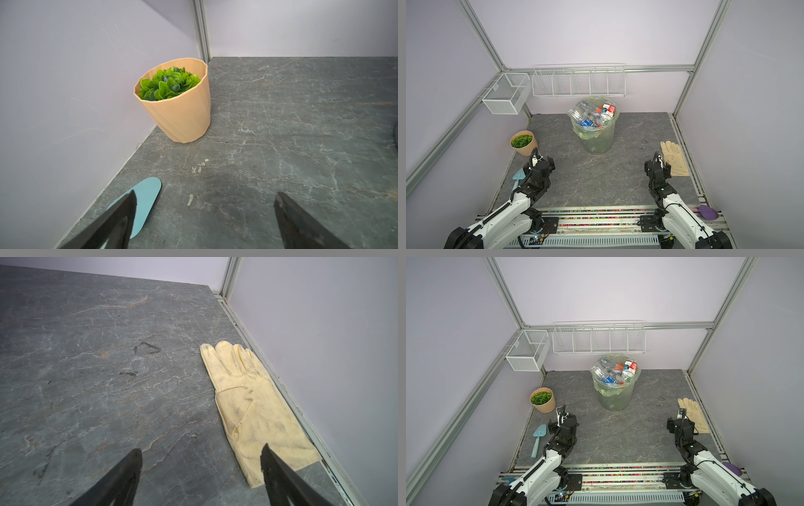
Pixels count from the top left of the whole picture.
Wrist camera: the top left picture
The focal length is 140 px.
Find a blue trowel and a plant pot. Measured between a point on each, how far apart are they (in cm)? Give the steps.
Blue trowel: pixel (146, 194), depth ≈ 23.7 cm
Plant pot: pixel (183, 116), depth ≈ 23.3 cm
Difference across the image ≈ 13.7 cm
Depth difference = 23.7 - 23.3 = 0.4 cm
Distance = sqrt(difference across the image^2 + depth difference^2) = sqrt(13.7^2 + 0.4^2) = 13.7 cm
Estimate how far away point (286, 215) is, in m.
0.08
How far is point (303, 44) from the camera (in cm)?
41.9
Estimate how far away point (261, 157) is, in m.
0.25
